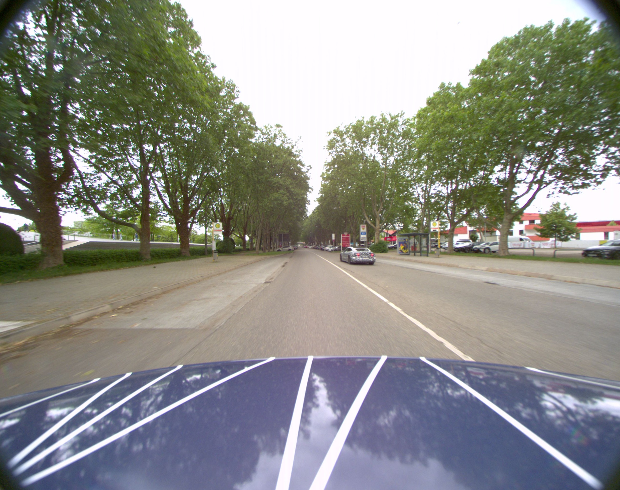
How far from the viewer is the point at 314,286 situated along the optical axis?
832 centimetres

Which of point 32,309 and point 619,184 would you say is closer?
point 32,309

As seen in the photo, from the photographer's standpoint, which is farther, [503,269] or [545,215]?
[545,215]

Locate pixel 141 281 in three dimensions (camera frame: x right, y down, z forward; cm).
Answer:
(-742, 148, 954)

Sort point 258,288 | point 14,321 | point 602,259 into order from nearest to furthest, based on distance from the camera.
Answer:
point 14,321 → point 258,288 → point 602,259

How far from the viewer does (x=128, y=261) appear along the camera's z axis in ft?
57.8

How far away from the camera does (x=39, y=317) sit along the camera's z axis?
483 cm

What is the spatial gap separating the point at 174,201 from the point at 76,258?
1339 centimetres

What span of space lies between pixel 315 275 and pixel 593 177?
2537 cm

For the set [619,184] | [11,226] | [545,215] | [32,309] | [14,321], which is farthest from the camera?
[545,215]

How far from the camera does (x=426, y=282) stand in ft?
29.0

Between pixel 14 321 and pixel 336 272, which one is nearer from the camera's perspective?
pixel 14 321

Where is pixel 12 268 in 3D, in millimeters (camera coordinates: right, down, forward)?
(-14242, 981, 10391)

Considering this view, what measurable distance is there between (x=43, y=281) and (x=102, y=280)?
2682mm

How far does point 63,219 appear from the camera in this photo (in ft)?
38.1

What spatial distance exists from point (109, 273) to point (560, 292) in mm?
21129

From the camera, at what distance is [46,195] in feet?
37.0

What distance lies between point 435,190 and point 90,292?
3619 centimetres

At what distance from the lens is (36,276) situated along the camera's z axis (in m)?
10.3

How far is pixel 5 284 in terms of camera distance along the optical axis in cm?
897

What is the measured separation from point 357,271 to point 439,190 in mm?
25957

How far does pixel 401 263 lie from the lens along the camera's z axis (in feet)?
58.6

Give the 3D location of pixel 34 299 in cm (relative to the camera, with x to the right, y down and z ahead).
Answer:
(-824, 155, 649)
